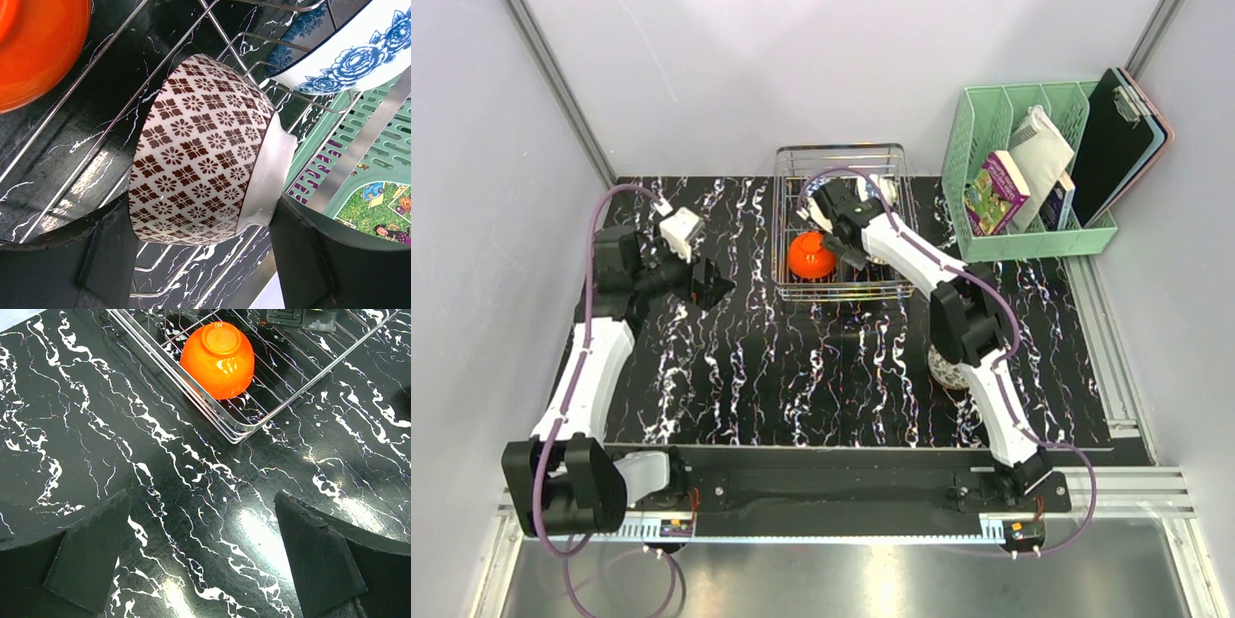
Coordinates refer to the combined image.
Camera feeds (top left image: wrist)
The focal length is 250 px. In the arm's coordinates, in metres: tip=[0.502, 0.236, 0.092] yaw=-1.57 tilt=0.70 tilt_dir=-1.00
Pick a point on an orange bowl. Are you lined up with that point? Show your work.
Orange bowl: pixel (35, 45)
Going straight down, the gripper lands at: (204, 190)
Offset right in the image ≈ -0.062 m
Offset up in the image ≈ 0.083 m
Image right, in the arm's axes = (cos(yaw), sin(yaw)) = (cos(-1.57), sin(-1.57)) = (0.001, -1.000)
Image up, in the arm's axes = (-sin(yaw), cos(yaw)) = (1.000, 0.001)
Move = offset right × image right + offset up × image up = -0.062 × (0.001, -1.000) + 0.083 × (1.000, 0.001) = (0.083, 0.062) m
Goal = tip + move = (0.502, 0.236) + (0.083, 0.062) = (0.585, 0.298) m
Length of the move = √(0.083² + 0.062²) = 0.104 m
Lined up (within 0.02 m)? 0.104 ≥ 0.02, so no
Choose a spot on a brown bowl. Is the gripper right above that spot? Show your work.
Brown bowl: pixel (202, 155)
Going straight down, the gripper lands at: (204, 190)
Offset right in the image ≈ -0.018 m
Offset up in the image ≈ 0.041 m
Image right, in the arm's axes = (cos(yaw), sin(yaw)) = (cos(-1.57), sin(-1.57)) = (0.001, -1.000)
Image up, in the arm's axes = (-sin(yaw), cos(yaw)) = (1.000, 0.001)
Move = offset right × image right + offset up × image up = -0.018 × (0.001, -1.000) + 0.041 × (1.000, 0.001) = (0.041, 0.018) m
Goal = tip + move = (0.502, 0.236) + (0.041, 0.018) = (0.543, 0.254) m
Length of the move = √(0.041² + 0.018²) = 0.045 m
Lined up (within 0.02 m)? 0.045 ≥ 0.02, so no
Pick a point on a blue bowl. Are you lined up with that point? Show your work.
Blue bowl: pixel (347, 54)
Going straight down, the gripper lands at: (204, 190)
Offset right in the image ≈ 0.066 m
Offset up in the image ≈ 0.073 m
Image right, in the arm's axes = (cos(yaw), sin(yaw)) = (cos(-1.57), sin(-1.57)) = (0.001, -1.000)
Image up, in the arm's axes = (-sin(yaw), cos(yaw)) = (1.000, 0.001)
Move = offset right × image right + offset up × image up = 0.066 × (0.001, -1.000) + 0.073 × (1.000, 0.001) = (0.073, -0.066) m
Goal = tip + move = (0.502, 0.236) + (0.073, -0.066) = (0.575, 0.170) m
Length of the move = √(0.073² + (-0.066)²) = 0.098 m
Lined up (within 0.02 m)? 0.098 ≥ 0.02, so no
